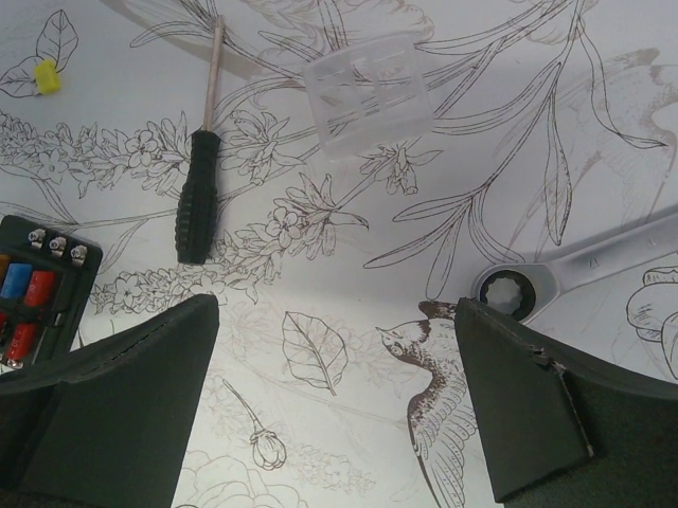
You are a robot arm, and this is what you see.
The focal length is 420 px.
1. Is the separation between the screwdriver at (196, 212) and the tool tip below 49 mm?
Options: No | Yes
No
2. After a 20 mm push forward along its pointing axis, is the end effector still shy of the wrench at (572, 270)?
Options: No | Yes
Yes
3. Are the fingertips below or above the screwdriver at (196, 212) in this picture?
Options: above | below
below
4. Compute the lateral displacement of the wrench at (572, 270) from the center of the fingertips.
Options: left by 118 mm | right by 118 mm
right by 118 mm
